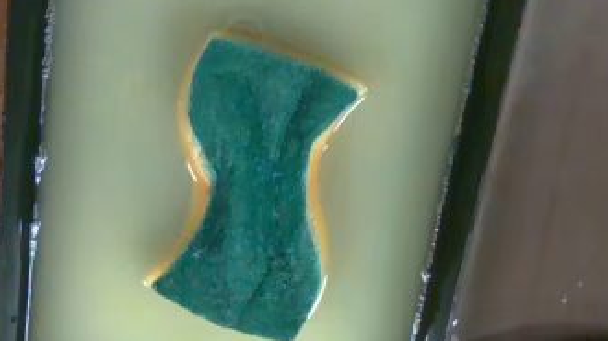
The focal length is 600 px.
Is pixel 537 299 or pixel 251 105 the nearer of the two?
pixel 251 105

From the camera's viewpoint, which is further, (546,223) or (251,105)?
(546,223)

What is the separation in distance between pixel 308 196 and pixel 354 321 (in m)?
0.070

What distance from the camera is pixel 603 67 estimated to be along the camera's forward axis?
10.96 inches

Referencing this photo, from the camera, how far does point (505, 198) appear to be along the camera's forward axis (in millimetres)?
285

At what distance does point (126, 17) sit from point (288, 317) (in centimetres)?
15.2

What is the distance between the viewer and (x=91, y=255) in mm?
277

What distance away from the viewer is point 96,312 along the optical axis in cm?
28.1

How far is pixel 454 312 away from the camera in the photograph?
11.51 inches

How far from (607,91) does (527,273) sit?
93 millimetres

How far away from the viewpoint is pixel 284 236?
0.870ft

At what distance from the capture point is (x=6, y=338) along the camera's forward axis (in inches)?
10.90

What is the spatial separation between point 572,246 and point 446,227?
2.49 inches

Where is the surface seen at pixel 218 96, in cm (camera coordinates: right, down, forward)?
(-3.6, -3.0, 25.3)

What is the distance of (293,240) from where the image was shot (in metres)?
0.267

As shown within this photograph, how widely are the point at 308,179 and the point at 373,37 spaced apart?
0.069 meters

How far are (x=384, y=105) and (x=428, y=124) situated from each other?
0.022 meters

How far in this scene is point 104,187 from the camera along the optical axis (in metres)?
0.273

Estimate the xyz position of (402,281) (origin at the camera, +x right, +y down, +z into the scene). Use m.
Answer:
(0.048, 0.054, 0.288)

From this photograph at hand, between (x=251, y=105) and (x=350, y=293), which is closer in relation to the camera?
(x=251, y=105)

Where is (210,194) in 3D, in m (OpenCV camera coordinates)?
(-0.041, 0.011, 0.263)
